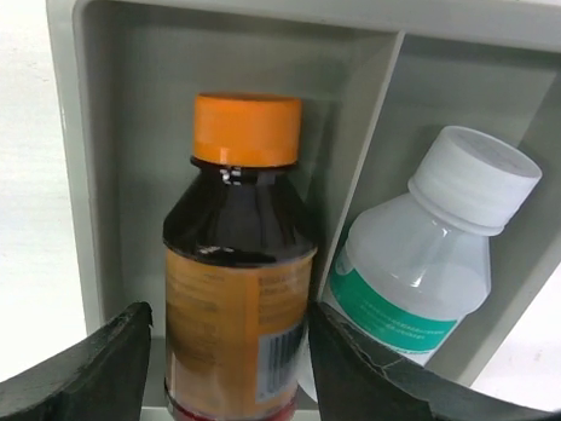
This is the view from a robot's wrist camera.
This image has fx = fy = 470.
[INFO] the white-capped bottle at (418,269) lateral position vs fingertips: Right 2.1 inches.
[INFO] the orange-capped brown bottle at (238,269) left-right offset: Right 0.1 inches.
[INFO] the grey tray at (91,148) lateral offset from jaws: Left 1.3 inches.
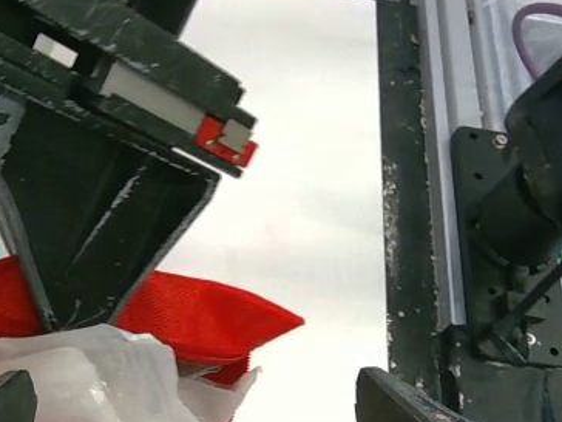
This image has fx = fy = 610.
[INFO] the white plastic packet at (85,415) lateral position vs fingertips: Left 1.2 inches.
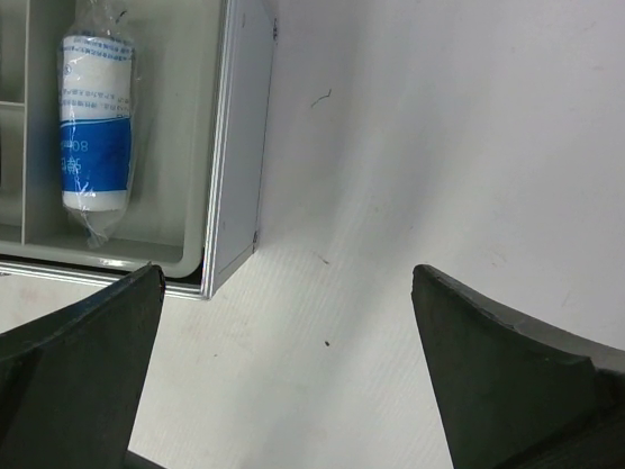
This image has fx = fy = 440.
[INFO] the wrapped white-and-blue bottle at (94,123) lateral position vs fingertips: Left 3.6 inches.
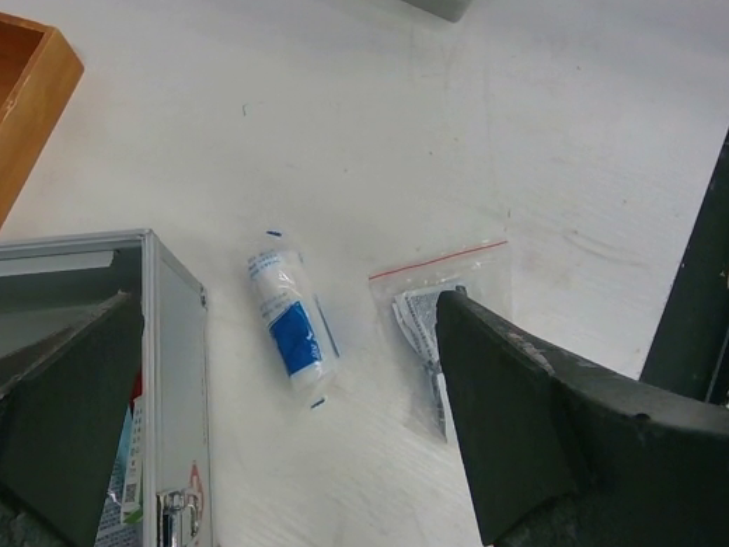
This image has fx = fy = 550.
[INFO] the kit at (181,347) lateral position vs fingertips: Left 2.2 inches.
